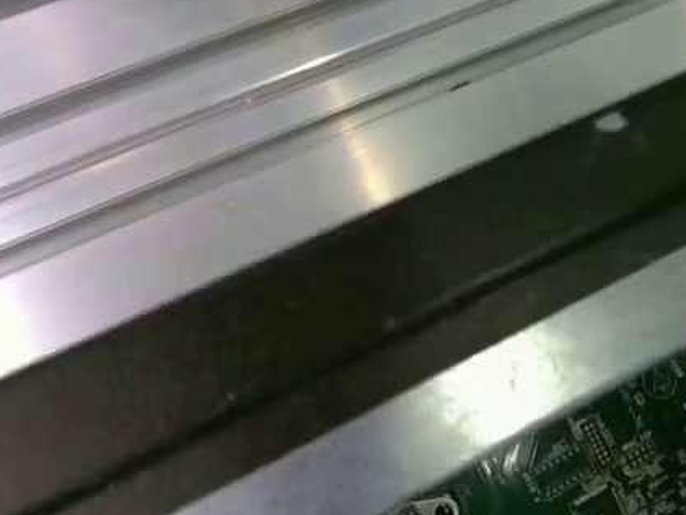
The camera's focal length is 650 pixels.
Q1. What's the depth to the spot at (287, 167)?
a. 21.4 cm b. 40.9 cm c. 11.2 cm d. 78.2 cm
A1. a

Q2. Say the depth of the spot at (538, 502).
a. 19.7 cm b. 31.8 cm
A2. a

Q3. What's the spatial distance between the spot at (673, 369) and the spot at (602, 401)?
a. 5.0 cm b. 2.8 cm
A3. b

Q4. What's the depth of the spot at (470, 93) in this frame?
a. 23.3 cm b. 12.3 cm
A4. a

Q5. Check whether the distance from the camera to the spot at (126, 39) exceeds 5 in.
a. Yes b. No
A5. a

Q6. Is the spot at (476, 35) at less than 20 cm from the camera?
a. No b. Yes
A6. a

